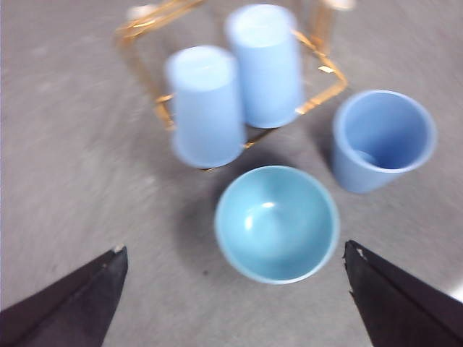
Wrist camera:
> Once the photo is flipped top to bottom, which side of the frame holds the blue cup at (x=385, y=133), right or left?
right
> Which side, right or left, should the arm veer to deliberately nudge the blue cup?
right
